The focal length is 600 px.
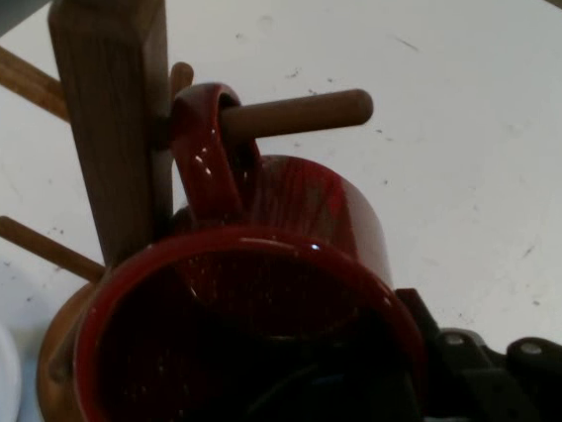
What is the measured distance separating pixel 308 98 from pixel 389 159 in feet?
1.26

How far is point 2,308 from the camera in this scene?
0.42 meters

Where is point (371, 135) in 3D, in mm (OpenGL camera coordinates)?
(82, 69, -545)

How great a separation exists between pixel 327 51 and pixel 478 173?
7.48 inches

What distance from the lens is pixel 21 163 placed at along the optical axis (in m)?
0.49

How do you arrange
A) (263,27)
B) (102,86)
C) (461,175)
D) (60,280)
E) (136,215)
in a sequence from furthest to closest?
1. (263,27)
2. (461,175)
3. (60,280)
4. (136,215)
5. (102,86)

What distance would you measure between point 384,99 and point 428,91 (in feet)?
0.16

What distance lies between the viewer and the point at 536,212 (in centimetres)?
51.9

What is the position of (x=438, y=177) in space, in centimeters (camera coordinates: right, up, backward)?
(13.9, 2.9, -52.7)

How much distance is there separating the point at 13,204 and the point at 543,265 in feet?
1.39

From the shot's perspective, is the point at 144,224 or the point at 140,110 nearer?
the point at 140,110

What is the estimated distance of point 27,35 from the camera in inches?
21.97

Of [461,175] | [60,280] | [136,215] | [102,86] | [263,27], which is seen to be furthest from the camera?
[263,27]

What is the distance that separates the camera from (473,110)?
574mm

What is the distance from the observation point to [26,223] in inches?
18.15

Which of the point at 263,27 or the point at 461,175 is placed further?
the point at 263,27

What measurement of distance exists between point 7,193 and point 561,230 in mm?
455

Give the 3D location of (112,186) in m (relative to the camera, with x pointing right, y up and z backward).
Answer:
(-0.052, 0.007, -0.186)

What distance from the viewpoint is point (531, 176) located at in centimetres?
54.0

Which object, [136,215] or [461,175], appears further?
[461,175]

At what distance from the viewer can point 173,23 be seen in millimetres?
588

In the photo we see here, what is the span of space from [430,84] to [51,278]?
0.39 metres

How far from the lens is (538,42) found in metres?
0.64
